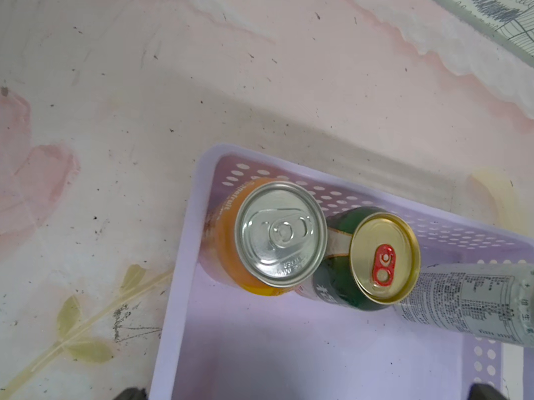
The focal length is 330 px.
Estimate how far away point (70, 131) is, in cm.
24.5
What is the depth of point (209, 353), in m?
0.265
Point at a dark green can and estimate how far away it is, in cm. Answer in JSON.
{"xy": [365, 277], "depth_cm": 20.6}
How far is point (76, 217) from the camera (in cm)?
24.1
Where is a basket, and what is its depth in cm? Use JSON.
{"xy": [381, 374], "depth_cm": 33.4}
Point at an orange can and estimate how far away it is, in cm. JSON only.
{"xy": [265, 229], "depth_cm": 18.1}
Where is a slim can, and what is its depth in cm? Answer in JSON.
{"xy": [517, 304], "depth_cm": 23.0}
